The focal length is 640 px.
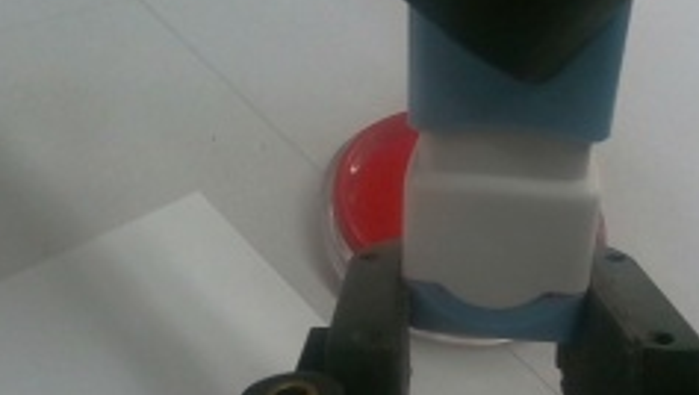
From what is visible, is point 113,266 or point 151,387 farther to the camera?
point 113,266

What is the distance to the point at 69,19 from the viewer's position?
243 millimetres

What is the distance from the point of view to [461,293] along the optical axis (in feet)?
0.26

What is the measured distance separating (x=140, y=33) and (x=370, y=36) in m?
0.08

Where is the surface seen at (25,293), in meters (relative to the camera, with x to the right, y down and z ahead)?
(-0.077, 0.023, 0.162)

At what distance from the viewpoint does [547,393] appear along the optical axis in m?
0.15

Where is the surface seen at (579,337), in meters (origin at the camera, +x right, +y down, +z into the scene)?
(0.032, 0.019, 0.084)

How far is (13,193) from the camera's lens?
0.18m

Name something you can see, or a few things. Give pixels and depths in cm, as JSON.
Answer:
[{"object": "flat red round disc", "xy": [373, 187], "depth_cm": 17.8}, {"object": "white cap", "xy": [496, 222], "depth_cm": 7.4}]

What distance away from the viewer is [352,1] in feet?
0.89

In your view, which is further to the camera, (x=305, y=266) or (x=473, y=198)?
(x=305, y=266)

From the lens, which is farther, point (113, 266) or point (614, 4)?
point (113, 266)

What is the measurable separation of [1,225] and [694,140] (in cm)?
22.5

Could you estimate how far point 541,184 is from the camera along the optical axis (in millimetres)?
71

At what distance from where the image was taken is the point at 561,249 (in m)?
0.07

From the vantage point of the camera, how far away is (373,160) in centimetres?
18.5

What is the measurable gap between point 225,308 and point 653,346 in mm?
117

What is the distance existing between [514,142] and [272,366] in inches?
4.00
